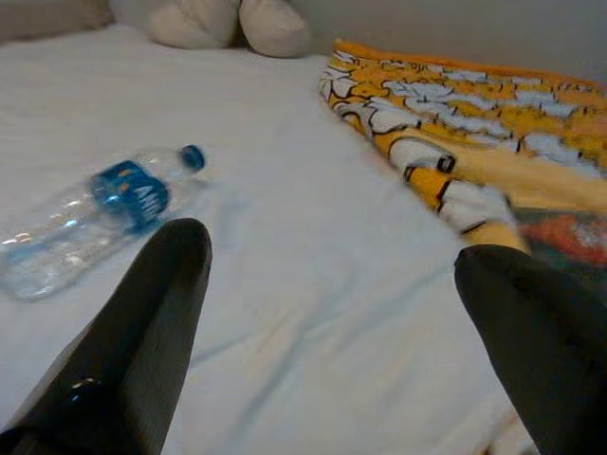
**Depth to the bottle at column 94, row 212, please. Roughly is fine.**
36 cm

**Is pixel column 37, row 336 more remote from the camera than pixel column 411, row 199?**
No

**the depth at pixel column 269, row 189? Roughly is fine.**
44 cm

